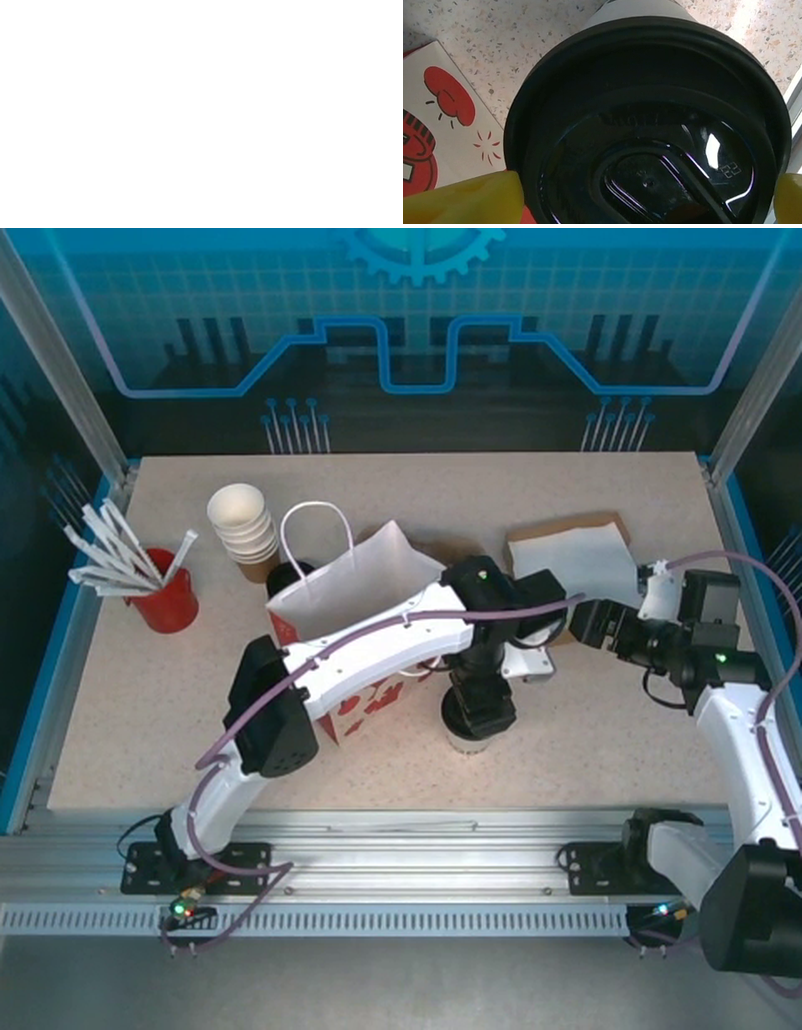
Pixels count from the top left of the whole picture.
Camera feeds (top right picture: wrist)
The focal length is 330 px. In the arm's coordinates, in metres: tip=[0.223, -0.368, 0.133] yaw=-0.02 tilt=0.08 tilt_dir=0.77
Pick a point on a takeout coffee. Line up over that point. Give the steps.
Takeout coffee: pixel (648, 170)
Spot straight below the gripper: (647, 185)
Offset right in the picture ≈ 0.000 m
Offset up in the picture ≈ 0.005 m
Picture right, in the arm's axes = (cos(yaw), sin(yaw)) = (cos(-0.02), sin(-0.02)) = (1.000, -0.020)
Picture up, in the arm's axes = (-sin(yaw), cos(yaw)) = (0.020, 1.000)
Move = offset right * picture right + offset up * picture up = 0.000 * (1.000, -0.020) + 0.005 * (0.020, 1.000) = (0.000, 0.005) m
New position = tip + move = (0.223, -0.368) + (0.000, 0.005) = (0.223, -0.363) m
Distance to move = sqrt(0.000^2 + 0.005^2) = 0.005 m
Lined up already (within 0.02 m)? 0.005 < 0.02, so yes
